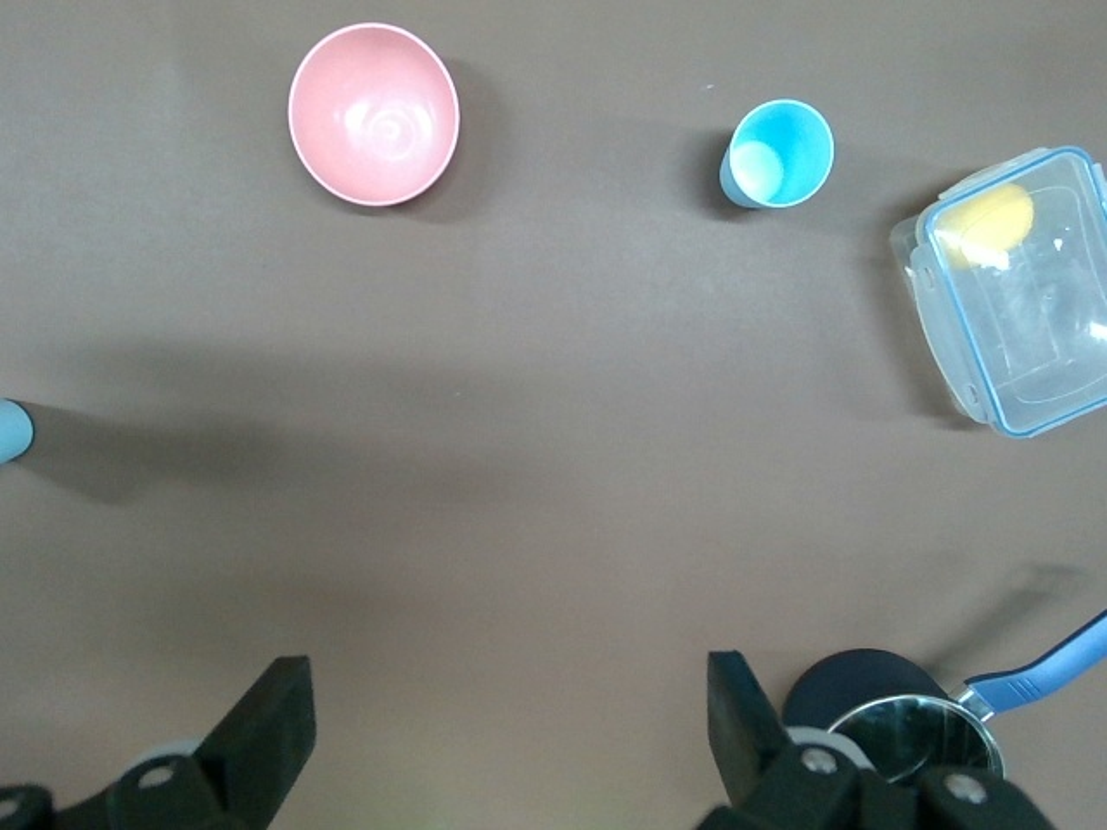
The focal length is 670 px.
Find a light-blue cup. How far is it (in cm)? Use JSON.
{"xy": [779, 159], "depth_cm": 55.8}
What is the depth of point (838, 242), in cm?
57.4
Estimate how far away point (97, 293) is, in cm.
59.6
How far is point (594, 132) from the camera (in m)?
0.562
